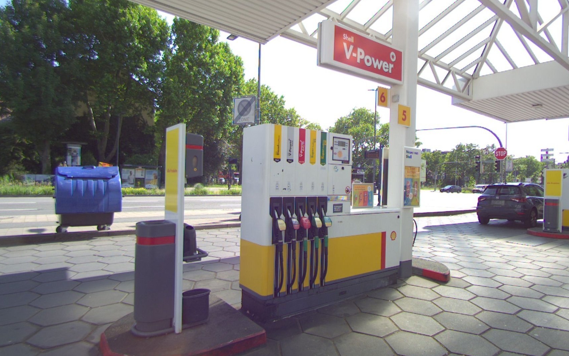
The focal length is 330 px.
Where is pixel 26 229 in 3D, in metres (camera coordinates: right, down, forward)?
(-6.14, 1.17, 7.77)

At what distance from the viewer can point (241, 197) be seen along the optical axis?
3.55 m

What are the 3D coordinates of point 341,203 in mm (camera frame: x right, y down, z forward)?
(680, 296, 3952)

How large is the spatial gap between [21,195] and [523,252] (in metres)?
22.7

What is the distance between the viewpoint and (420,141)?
75584 mm

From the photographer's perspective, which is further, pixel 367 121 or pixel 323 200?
pixel 367 121

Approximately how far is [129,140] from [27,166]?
11.4 metres

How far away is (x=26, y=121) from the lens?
102 ft

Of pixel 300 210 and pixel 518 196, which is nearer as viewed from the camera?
pixel 300 210

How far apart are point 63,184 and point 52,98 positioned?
33.1 meters

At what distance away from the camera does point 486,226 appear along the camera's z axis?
10.6 metres

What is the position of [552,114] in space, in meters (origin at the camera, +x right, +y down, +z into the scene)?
(14.02, -3.18, 17.24)

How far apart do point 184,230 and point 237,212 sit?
5.01 meters

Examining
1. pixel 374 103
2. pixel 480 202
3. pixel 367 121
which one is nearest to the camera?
pixel 374 103

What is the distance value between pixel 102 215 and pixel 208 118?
33.0 m

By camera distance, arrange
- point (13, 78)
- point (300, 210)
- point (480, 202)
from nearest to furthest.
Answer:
point (300, 210)
point (480, 202)
point (13, 78)

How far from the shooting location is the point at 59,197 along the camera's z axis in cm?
684

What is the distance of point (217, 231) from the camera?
26.8ft

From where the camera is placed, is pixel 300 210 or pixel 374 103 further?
pixel 374 103

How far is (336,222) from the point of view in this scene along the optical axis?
12.8 ft

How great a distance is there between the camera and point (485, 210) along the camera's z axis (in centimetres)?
1188

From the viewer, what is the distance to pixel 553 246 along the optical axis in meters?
7.39

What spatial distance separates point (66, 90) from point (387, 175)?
34.9 metres
